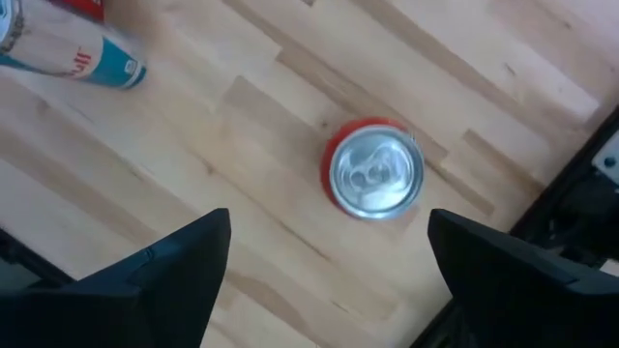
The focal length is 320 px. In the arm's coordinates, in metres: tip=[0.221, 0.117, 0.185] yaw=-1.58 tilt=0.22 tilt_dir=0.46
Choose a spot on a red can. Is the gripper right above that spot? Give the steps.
Red can: pixel (372, 158)
Going straight down, the gripper lands at: (339, 183)
Offset right in the image: about 0.019 m
Offset up in the image: about 0.014 m
Image right, in the arm's axes = (cos(yaw), sin(yaw)) = (cos(-1.58), sin(-1.58)) = (-0.009, -1.000)
Image up, in the arm's axes = (-sin(yaw), cos(yaw)) = (1.000, -0.009)
Move = offset right * image right + offset up * image up = 0.019 * (-0.009, -1.000) + 0.014 * (1.000, -0.009) = (0.014, -0.019) m
New position = tip + move = (0.221, 0.117) + (0.014, -0.019) = (0.235, 0.098) m
Length of the move = sqrt(0.014^2 + (-0.019)^2) = 0.024 m
Lined up (within 0.02 m)? 0.024 >= 0.02, so no
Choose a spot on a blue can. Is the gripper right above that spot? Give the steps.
Blue can: pixel (56, 44)
Going straight down, the gripper lands at: (339, 183)
Offset right in the image: about -0.179 m
Offset up in the image: about 0.081 m
Image right, in the arm's axes = (cos(yaw), sin(yaw)) = (cos(-1.58), sin(-1.58)) = (-0.009, -1.000)
Image up, in the arm's axes = (-sin(yaw), cos(yaw)) = (1.000, -0.009)
Move = offset right * image right + offset up * image up = -0.179 * (-0.009, -1.000) + 0.081 * (1.000, -0.009) = (0.083, 0.178) m
New position = tip + move = (0.221, 0.117) + (0.083, 0.178) = (0.304, 0.295) m
Length of the move = sqrt(0.083^2 + 0.178^2) = 0.196 m
Lined up (within 0.02 m)? 0.196 >= 0.02, so no
